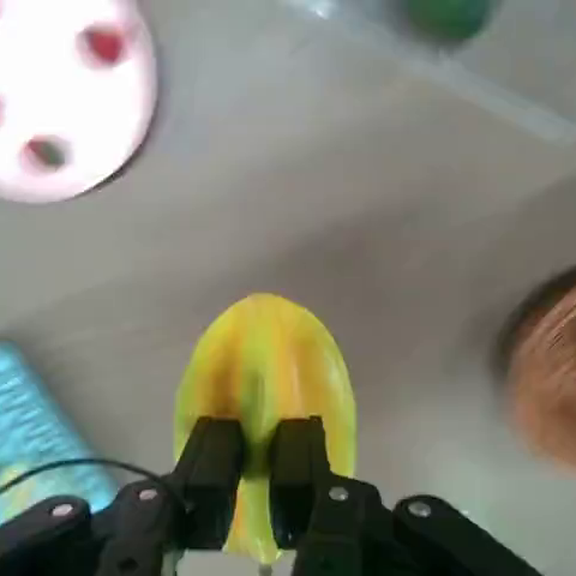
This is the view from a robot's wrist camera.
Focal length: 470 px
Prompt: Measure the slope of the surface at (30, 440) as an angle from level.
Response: 85°.

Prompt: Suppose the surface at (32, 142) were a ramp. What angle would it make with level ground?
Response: 9°.

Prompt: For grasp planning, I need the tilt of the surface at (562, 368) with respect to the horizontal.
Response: 1°.

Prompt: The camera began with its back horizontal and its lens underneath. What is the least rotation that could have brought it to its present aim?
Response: 22°.

